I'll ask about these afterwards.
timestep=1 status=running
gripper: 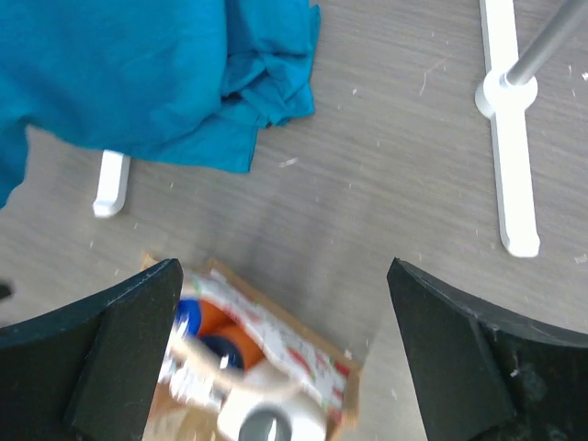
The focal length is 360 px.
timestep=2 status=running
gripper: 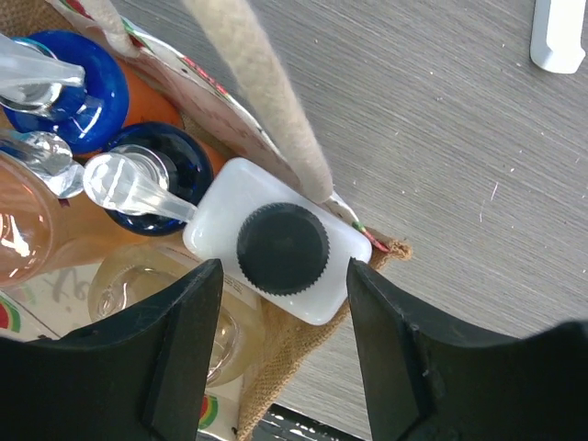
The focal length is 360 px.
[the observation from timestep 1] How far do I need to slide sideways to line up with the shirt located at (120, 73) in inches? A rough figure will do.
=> left: 6
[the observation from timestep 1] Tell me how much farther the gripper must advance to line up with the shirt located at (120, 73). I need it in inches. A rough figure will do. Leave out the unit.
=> 10
